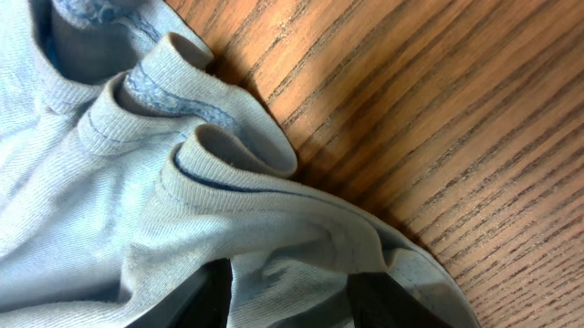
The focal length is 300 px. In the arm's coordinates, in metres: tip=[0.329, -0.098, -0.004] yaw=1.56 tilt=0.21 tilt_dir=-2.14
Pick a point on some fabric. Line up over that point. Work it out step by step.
Fabric: at (149, 158)
Spot straight below the gripper: (288, 271)
Offset right in the image: about -0.042 m
Offset up in the image: about 0.036 m
Image right, in the arm's axes = (cos(yaw), sin(yaw)) = (cos(1.56), sin(1.56)) = (0.011, 1.000)
Image up, in the arm's axes = (-sin(yaw), cos(yaw)) = (-1.000, 0.011)
Move = offset right * image right + offset up * image up = -0.042 * (0.011, 1.000) + 0.036 * (-1.000, 0.011) = (-0.036, -0.042) m
New position = tip + move = (0.329, -0.098) + (-0.036, -0.042) = (0.293, -0.140) m
Distance to move = sqrt((-0.036)^2 + (-0.042)^2) = 0.055 m
Lined up before moving (within 0.02 m)? 0.055 >= 0.02, so no
